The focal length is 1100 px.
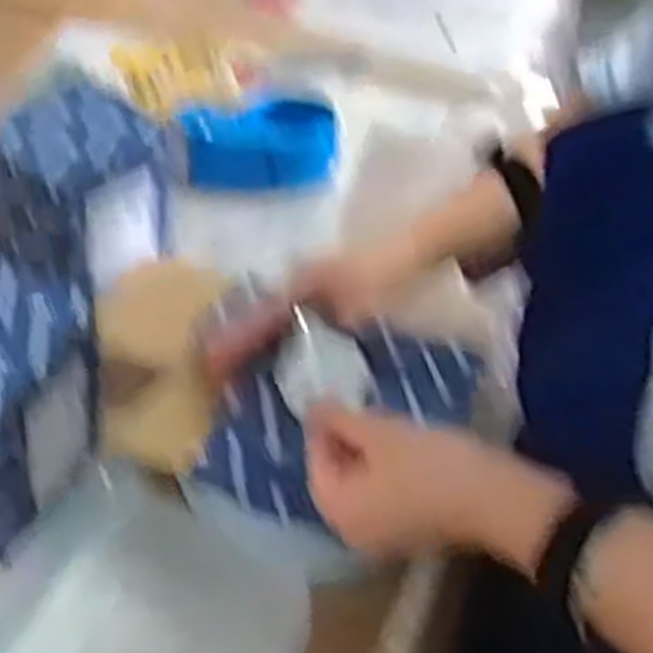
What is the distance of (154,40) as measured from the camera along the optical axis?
3.655 ft

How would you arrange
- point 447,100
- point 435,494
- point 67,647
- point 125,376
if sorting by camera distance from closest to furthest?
point 435,494 → point 67,647 → point 125,376 → point 447,100

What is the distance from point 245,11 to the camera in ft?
3.828

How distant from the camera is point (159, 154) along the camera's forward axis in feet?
2.493

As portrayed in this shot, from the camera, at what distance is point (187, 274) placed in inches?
30.22

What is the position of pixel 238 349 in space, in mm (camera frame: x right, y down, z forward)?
(-56, 14, 696)

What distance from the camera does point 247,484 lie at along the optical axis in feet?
2.043

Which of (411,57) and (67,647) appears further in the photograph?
(411,57)

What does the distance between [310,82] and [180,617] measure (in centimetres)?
59.2

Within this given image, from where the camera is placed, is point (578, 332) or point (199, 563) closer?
point (578, 332)

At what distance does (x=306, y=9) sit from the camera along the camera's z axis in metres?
1.167

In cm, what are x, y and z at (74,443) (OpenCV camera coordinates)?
(-15.4, 7.2, 66.7)

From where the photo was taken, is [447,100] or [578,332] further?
[447,100]

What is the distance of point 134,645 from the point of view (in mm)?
624

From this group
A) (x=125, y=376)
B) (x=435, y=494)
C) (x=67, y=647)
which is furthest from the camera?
(x=125, y=376)

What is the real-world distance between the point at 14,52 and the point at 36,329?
0.651 metres

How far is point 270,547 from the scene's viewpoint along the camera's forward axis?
0.675 metres

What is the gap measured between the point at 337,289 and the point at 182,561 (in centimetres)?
18.5

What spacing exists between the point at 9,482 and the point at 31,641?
0.089 m

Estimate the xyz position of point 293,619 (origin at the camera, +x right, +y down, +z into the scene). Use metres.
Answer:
(-0.020, 0.166, 0.647)

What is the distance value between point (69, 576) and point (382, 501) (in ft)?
0.694

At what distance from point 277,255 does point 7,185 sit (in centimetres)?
23.0

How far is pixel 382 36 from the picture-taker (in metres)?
1.143
